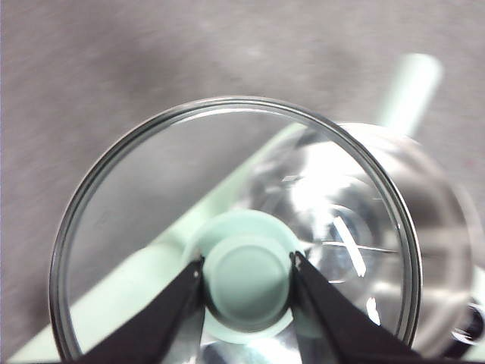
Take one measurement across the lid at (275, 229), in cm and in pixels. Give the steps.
Real size ≈ 15.2 cm
Edge pixels: (59, 229), (412, 229)
Size in the image = 412 - 59 = 353 px
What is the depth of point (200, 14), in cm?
39.2
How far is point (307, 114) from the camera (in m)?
0.158
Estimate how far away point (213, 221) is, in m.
0.121
